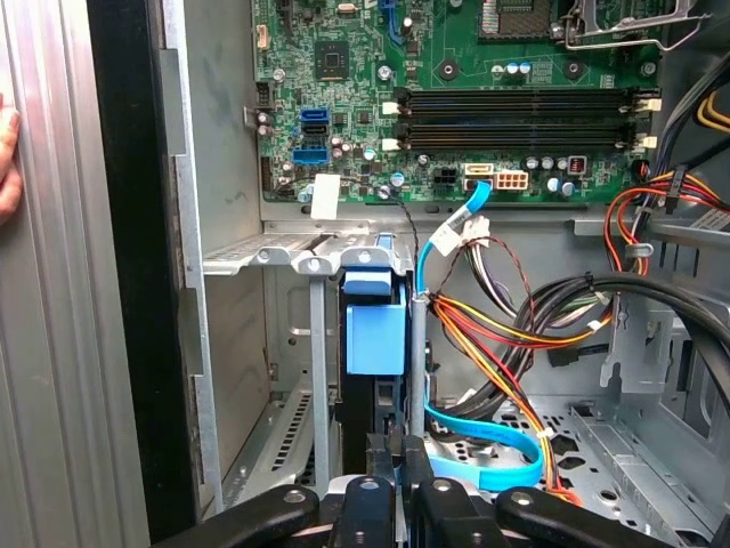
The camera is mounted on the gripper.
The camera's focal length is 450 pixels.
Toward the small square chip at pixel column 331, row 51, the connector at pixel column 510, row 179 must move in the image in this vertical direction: up.
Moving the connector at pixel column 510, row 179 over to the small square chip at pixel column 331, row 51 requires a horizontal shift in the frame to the left.
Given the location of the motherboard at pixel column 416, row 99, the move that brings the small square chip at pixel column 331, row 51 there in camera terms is 5.3 centimeters to the right, 3.1 centimeters down and 0.3 centimeters back.
